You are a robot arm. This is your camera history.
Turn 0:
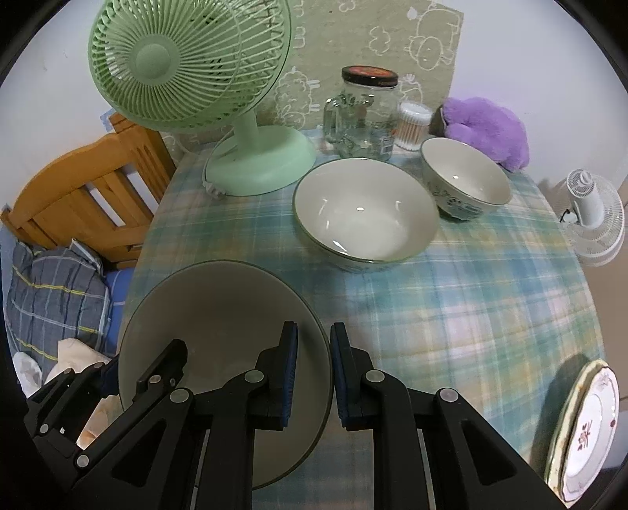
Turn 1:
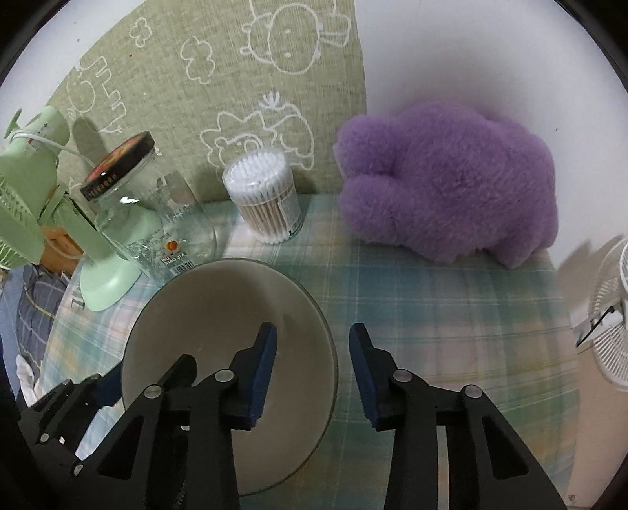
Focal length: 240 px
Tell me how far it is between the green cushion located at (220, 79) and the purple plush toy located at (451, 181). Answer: 217 millimeters
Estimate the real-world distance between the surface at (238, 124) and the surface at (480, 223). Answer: 236 millimeters
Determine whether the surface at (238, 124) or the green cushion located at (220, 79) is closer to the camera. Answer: the green cushion located at (220, 79)
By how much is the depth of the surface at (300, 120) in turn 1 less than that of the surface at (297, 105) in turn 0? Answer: 153 millimeters
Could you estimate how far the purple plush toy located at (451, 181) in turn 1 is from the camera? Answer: 141 millimeters
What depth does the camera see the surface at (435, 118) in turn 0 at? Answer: 355 millimeters
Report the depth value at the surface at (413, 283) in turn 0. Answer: 228 millimeters
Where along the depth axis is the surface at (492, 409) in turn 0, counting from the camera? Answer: 154 millimeters
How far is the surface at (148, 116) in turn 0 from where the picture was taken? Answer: 162 millimeters
